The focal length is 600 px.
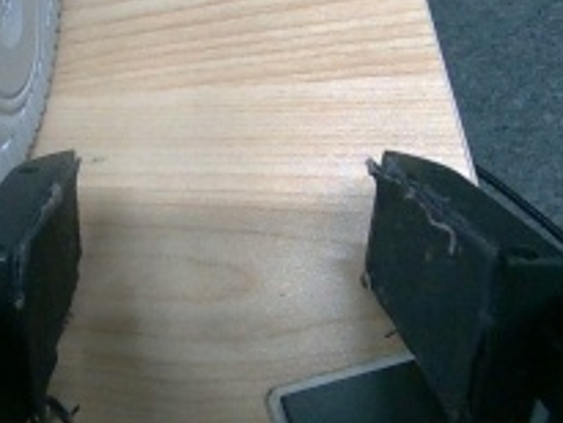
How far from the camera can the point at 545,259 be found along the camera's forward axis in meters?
0.070

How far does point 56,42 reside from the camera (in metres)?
0.144

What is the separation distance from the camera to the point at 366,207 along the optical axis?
0.402 ft

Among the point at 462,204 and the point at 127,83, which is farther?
the point at 127,83

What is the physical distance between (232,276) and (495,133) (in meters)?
0.813

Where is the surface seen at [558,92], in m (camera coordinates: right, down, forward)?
(0.376, -0.168, 0.902)

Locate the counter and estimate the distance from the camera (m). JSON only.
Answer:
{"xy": [232, 9], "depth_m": 0.150}

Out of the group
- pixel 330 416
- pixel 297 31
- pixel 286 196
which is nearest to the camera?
pixel 330 416

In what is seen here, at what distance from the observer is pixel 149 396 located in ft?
0.337

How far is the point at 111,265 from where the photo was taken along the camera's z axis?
114 mm

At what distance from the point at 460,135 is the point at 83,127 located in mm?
81

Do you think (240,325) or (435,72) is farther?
(435,72)

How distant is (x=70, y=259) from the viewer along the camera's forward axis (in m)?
0.087

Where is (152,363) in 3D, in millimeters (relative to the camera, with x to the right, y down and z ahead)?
(-23, 27, 105)

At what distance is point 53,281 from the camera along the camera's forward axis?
7.9cm

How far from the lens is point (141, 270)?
4.49 inches

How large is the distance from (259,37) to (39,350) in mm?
98

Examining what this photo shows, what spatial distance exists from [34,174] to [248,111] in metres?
0.060
